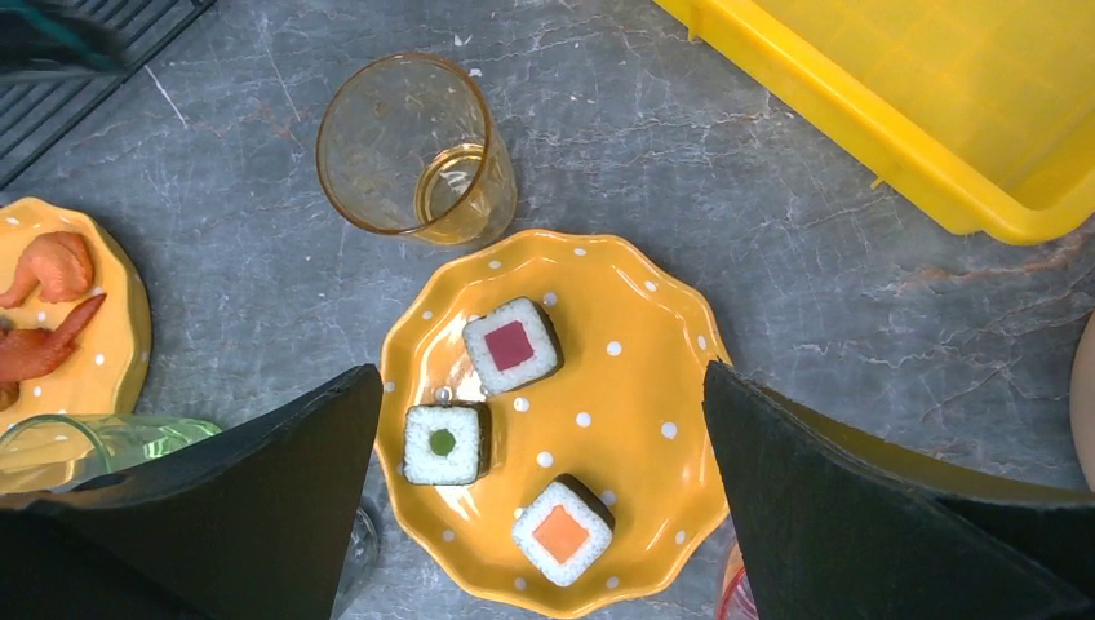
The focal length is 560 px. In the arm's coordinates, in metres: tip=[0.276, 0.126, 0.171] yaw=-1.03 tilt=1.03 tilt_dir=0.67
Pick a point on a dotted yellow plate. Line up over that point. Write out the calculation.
Dotted yellow plate: pixel (602, 425)
Where the gripper would land: (603, 379)
Gap right in the image ≈ -0.002 m
Gap up in the image ≈ -0.025 m
Image right, in the arm's axes = (cos(yaw), sin(yaw)) = (cos(-1.03), sin(-1.03)) = (0.515, -0.857)
Image up, in the arm's axes = (-sin(yaw), cos(yaw)) = (0.857, 0.515)
Move = gap right · image right + gap up · image up = -0.002 · (0.515, -0.857) + (-0.025) · (0.857, 0.515) = (-0.022, -0.011) m
Target = tip + move = (0.276, 0.126) + (-0.022, -0.011) = (0.254, 0.115) m
Distance to move = √((-0.022)² + (-0.011)²) = 0.025 m
Lined up already (within 0.02 m)? 0.025 ≥ 0.02, so no
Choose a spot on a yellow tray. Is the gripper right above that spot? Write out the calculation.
Yellow tray: pixel (944, 84)
Where the gripper would land: (603, 379)
Gap right in the image ≈ 0.177 m
Gap up in the image ≈ 0.148 m
Image right, in the arm's axes = (cos(yaw), sin(yaw)) = (cos(-1.03), sin(-1.03)) = (0.515, -0.857)
Image up, in the arm's axes = (-sin(yaw), cos(yaw)) = (0.857, 0.515)
Move = gap right · image right + gap up · image up = 0.177 · (0.515, -0.857) + 0.148 · (0.857, 0.515) = (0.218, -0.075) m
Target = tip + move = (0.276, 0.126) + (0.218, -0.075) = (0.494, 0.051) m
Distance to move = √(0.218² + (-0.075)²) = 0.231 m
Lined up (within 0.02 m)? 0.231 ≥ 0.02, so no
